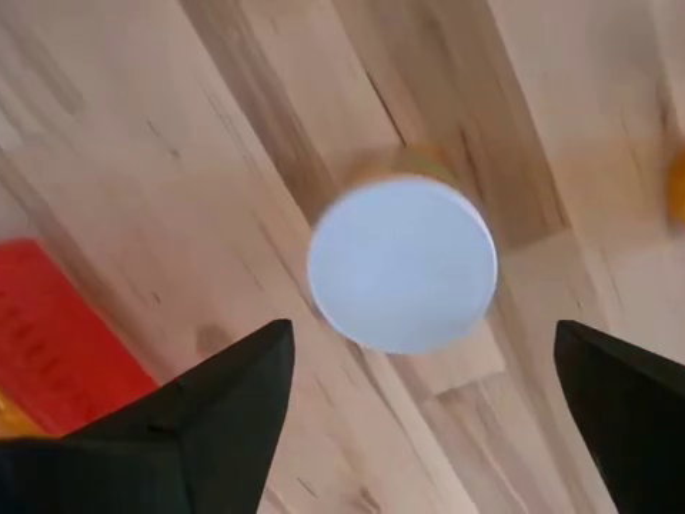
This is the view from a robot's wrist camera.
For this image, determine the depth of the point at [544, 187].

~160 mm.

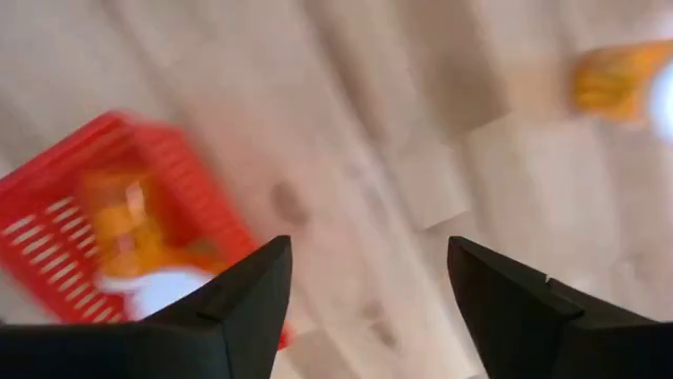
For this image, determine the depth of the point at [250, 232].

~234 mm.

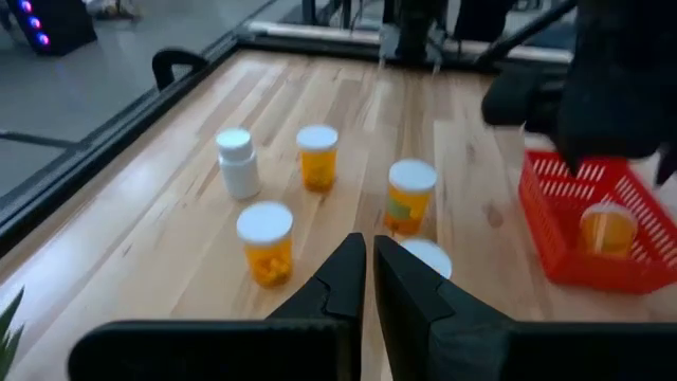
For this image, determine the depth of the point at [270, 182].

~413 mm.

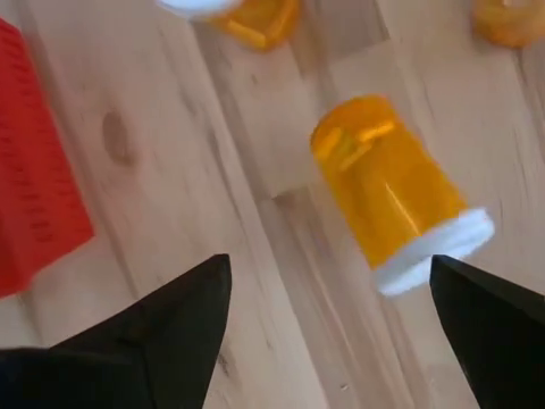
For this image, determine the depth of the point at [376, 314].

~180 mm.

